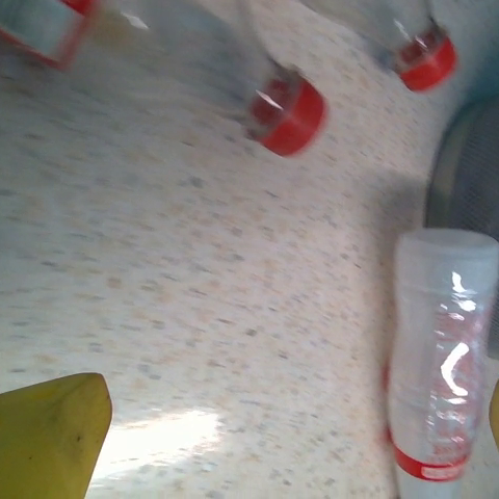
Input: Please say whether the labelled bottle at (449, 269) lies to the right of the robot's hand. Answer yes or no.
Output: Yes
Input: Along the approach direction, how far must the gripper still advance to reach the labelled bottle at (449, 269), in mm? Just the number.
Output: 113
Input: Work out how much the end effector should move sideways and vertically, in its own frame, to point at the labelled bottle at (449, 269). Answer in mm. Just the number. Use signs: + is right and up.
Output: (77, -30)
